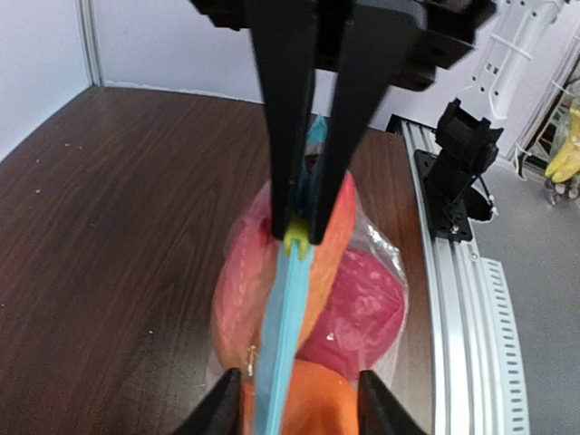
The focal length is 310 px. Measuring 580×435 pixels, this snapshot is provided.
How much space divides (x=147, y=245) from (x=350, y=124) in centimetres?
29.4

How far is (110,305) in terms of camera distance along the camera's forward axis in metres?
0.255

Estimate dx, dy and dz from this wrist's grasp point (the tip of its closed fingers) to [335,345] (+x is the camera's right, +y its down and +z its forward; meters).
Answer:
(0.016, 0.000, 0.036)

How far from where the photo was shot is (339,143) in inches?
3.33

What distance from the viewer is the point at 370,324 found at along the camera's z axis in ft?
0.439

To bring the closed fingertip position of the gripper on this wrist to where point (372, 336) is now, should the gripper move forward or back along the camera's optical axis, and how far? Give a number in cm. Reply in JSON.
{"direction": "forward", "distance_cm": 4.0}

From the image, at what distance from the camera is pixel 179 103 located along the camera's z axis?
516 mm

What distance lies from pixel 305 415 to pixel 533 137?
28.10 inches

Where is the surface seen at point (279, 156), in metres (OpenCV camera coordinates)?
(-0.005, -0.021, 0.088)

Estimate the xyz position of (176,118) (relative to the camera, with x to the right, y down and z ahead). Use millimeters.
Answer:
(-212, -188, 481)

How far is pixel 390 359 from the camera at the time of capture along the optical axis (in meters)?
0.265

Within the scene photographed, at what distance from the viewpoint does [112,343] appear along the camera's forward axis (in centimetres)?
23.2

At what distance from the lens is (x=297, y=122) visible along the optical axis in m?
0.082

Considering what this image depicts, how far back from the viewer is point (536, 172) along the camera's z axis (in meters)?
0.576

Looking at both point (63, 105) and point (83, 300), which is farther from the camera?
point (63, 105)

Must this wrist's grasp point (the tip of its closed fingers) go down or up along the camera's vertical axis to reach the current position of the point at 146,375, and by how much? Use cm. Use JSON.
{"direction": "down", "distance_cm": 7.6}

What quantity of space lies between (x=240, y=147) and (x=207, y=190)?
10.7cm

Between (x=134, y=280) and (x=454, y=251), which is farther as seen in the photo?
(x=454, y=251)

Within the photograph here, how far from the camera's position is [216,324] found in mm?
105

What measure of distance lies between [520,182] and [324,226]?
0.644 m

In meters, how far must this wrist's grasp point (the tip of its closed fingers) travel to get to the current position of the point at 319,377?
0.025

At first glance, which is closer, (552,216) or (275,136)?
(275,136)

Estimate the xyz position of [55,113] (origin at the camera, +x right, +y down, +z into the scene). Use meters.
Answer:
(-0.498, -0.232, 0.463)

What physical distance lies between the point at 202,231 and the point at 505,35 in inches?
16.29

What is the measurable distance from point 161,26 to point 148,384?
63.0 centimetres

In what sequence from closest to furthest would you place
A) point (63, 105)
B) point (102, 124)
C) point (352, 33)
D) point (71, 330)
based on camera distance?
point (352, 33) → point (71, 330) → point (102, 124) → point (63, 105)

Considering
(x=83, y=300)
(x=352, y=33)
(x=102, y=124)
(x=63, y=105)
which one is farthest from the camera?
(x=63, y=105)
